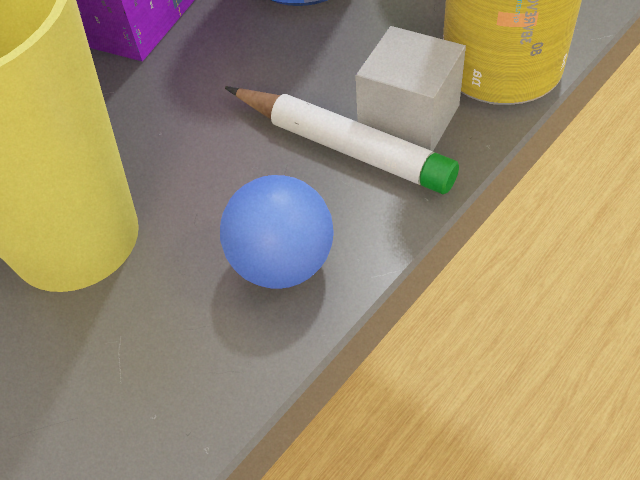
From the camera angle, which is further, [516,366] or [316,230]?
[516,366]

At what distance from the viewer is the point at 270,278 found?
9.51 inches

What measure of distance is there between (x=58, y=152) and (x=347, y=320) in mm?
110

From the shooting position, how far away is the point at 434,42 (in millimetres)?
287

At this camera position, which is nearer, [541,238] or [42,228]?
[42,228]

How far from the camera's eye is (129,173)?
0.993 feet

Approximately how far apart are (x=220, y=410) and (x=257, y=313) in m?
0.038

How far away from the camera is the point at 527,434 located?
0.881 meters

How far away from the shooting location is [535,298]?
0.992 m

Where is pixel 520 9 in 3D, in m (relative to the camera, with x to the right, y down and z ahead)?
(0.074, -0.085, 0.266)

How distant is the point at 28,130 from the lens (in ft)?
0.657

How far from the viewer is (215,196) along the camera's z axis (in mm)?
291

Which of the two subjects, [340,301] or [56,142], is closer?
[56,142]

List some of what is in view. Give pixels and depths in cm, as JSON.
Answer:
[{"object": "ball", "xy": [276, 231], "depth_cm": 23.4}, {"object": "marker", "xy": [354, 139], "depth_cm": 28.7}]

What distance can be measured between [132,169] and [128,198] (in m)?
0.040

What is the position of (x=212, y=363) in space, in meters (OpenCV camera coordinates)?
(-0.037, 0.042, 0.247)

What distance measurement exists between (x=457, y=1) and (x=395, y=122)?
0.052 meters

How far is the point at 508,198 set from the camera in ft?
3.603
